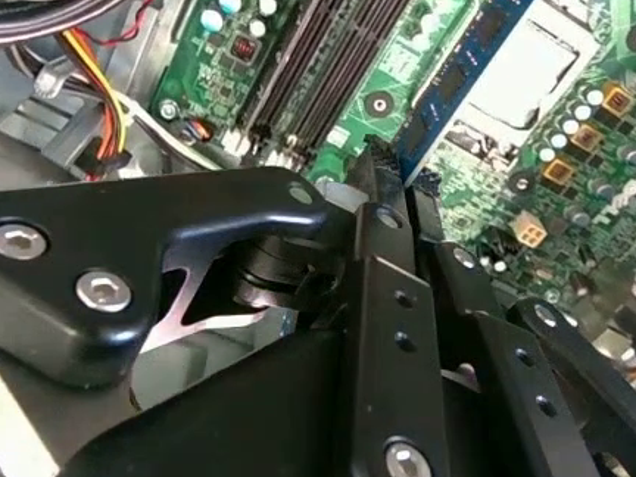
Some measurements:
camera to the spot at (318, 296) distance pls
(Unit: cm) 11.3 cm
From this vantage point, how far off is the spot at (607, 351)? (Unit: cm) 27.2 cm
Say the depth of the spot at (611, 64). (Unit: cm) 22.4 cm
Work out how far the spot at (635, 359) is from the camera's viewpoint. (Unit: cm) 26.8 cm
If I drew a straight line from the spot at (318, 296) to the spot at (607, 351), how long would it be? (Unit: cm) 21.5 cm
